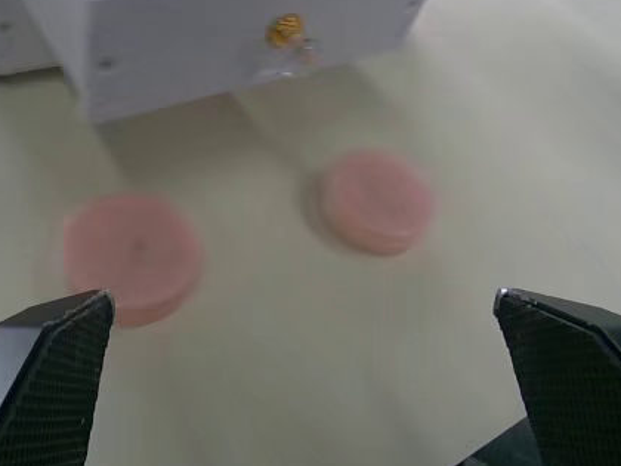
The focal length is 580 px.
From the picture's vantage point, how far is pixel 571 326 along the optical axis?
3.26 inches

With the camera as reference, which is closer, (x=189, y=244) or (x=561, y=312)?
(x=561, y=312)

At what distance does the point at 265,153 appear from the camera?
0.935ft

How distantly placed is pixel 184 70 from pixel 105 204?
0.237ft

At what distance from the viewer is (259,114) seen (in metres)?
0.300

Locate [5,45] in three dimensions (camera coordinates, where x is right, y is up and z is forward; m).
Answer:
(-0.133, 0.082, 0.242)

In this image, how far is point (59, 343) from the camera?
7.3 cm

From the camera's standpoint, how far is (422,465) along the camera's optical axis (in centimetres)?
22.0

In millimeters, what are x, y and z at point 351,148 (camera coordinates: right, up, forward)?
(20, 43, 305)

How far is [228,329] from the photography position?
0.226 m

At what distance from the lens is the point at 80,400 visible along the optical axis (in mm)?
82

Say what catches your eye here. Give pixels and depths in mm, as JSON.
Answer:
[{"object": "sponges", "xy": [132, 255], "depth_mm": 225}]

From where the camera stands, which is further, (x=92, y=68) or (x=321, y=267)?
(x=321, y=267)

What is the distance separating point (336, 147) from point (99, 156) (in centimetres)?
11.8

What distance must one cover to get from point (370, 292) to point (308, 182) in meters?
0.062

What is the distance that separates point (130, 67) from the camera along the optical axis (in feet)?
0.580

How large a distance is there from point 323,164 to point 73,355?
0.223 metres

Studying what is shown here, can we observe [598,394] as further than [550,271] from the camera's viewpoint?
No
